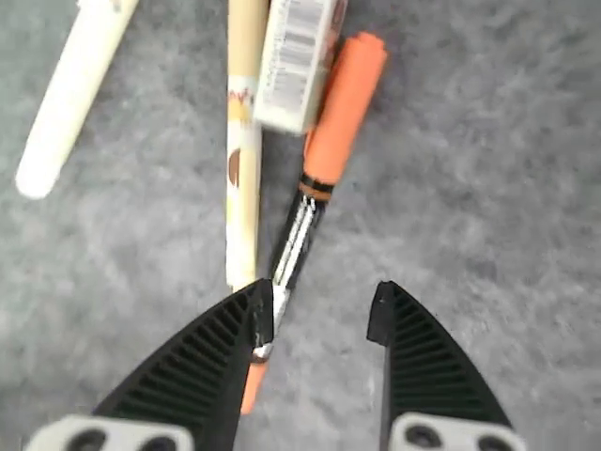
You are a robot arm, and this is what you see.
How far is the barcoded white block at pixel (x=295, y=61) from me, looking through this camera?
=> 0.113 meters
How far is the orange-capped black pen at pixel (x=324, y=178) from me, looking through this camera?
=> 0.134 meters
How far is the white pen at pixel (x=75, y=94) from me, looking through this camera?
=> 0.135 meters
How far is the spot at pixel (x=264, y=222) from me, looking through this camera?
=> 0.151 meters
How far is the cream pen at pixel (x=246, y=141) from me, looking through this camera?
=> 0.134 meters
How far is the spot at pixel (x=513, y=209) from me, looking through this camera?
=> 0.143 meters
